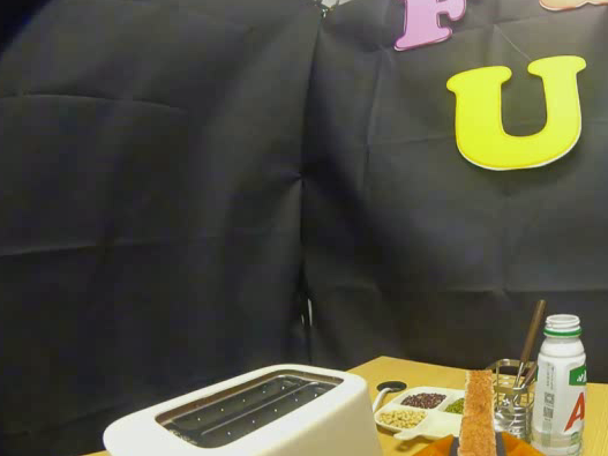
From the viewpoint of this photo, the little divided white dish at [419, 410] is 459 mm away.
The extra depth of the spot at [421, 297] over the thin brown bread slice at [479, 430] is 673 mm.
The 3D distance between the little divided white dish at [419, 410] and the thin brown bread slice at [479, 430] comes to 422 mm.
From the lens, the spot at [567, 369] is about 269 mm away.
The spot at [169, 420] sits 241 mm from the camera.
